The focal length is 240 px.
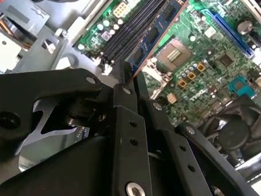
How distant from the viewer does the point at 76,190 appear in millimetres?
65

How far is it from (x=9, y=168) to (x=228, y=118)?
0.323 meters

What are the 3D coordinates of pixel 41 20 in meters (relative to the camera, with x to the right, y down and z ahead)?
(-0.106, -0.091, 0.275)

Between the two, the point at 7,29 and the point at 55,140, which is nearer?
the point at 7,29

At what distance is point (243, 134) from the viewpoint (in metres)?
0.310

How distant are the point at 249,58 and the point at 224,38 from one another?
5.4cm

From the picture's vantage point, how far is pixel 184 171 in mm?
82

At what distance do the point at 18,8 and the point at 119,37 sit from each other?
132 mm

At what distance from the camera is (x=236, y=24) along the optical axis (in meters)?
0.336

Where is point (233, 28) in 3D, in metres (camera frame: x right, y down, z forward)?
(0.144, -0.097, 0.340)

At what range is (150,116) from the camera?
11.4 cm

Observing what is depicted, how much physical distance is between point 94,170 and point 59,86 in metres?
0.038

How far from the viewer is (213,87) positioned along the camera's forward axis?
0.394 meters

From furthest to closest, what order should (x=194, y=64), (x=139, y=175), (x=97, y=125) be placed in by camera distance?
(x=194, y=64), (x=97, y=125), (x=139, y=175)

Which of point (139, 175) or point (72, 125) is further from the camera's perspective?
point (72, 125)

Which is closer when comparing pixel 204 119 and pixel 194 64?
pixel 194 64

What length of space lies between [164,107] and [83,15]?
198 mm

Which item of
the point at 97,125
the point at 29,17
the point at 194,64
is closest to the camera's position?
the point at 97,125

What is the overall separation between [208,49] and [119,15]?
0.142m

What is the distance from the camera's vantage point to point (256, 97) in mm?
365

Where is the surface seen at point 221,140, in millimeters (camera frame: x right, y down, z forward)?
(121, 56, 331)

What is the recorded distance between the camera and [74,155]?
0.075 metres

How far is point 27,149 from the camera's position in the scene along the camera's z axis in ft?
0.922
